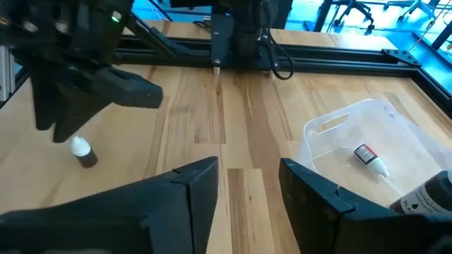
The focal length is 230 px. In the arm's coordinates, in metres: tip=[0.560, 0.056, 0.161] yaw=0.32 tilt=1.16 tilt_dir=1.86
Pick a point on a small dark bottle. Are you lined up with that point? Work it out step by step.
Small dark bottle: pixel (83, 152)
Going straight down, the gripper lands: below the image
Gap right in the image ~ -0.172 m
Gap up in the image ~ 0.099 m
Image right, in the arm's axes = (cos(yaw), sin(yaw)) = (cos(0.32), sin(0.32)) = (0.949, 0.315)
Image up, in the arm's axes = (-sin(yaw), cos(yaw)) = (-0.315, 0.949)
Move = gap right * image right + gap up * image up = -0.172 * (0.949, 0.315) + 0.099 * (-0.315, 0.949) = (-0.194, 0.040) m
Goal = tip + move = (0.560, 0.056) + (-0.194, 0.040) = (0.366, 0.096) m
Distance to move = sqrt((-0.194)**2 + 0.040**2) = 0.198 m
Lined up (within 0.02 m)? 0.198 >= 0.02, so no
